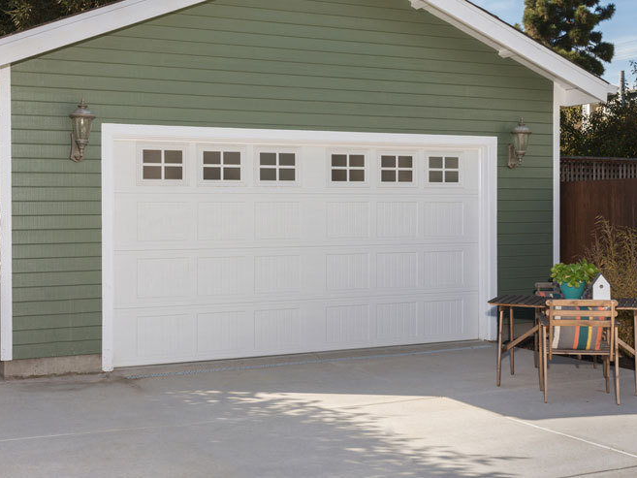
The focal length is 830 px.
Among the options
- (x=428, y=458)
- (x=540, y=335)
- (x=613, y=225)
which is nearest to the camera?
(x=428, y=458)

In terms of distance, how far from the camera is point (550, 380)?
6.96 metres

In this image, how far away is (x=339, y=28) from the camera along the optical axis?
8004 mm

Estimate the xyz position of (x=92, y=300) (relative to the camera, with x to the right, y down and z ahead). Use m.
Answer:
(-1.95, 0.53, 7.12)

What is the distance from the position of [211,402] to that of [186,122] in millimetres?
2605

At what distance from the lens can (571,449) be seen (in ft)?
16.3

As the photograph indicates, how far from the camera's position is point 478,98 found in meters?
8.65

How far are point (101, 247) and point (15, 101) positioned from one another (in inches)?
55.1

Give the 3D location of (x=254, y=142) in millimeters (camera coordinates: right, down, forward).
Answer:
(-603, -912, 7784)

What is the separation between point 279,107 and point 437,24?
1934mm

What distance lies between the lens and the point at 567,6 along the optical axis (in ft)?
81.0

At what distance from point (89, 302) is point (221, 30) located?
270 cm

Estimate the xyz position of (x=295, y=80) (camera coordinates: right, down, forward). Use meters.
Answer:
(-0.22, -1.49, 7.82)

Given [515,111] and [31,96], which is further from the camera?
[515,111]

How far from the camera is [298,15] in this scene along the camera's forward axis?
7814 mm

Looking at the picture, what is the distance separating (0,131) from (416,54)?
13.3 ft

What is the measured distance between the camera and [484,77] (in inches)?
341

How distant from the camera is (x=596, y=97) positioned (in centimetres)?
880

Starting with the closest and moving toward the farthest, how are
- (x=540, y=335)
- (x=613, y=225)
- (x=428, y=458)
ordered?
(x=428, y=458)
(x=540, y=335)
(x=613, y=225)

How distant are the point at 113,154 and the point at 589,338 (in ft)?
13.8

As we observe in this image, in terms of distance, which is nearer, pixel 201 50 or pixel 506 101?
pixel 201 50

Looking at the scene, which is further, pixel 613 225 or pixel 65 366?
pixel 613 225

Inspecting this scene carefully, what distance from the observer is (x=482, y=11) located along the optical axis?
8168mm
